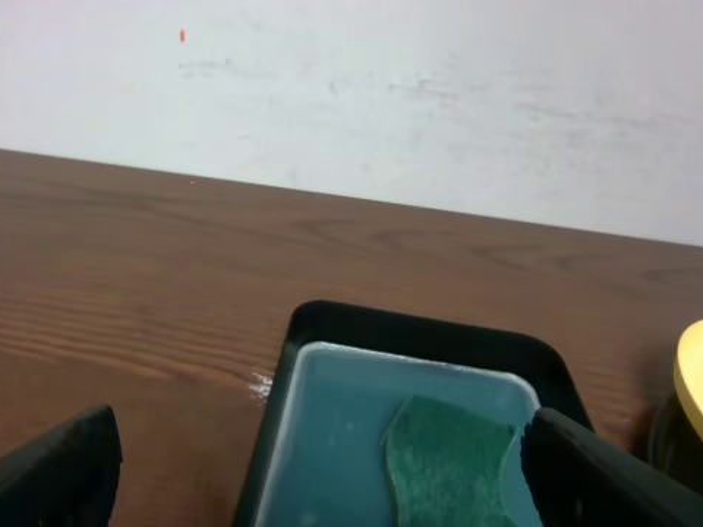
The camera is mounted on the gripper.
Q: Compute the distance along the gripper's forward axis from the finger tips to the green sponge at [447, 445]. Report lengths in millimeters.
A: I'd say 120 millimeters.
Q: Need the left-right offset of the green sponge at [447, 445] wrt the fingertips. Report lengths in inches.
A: Just about 2.7 inches to the right.
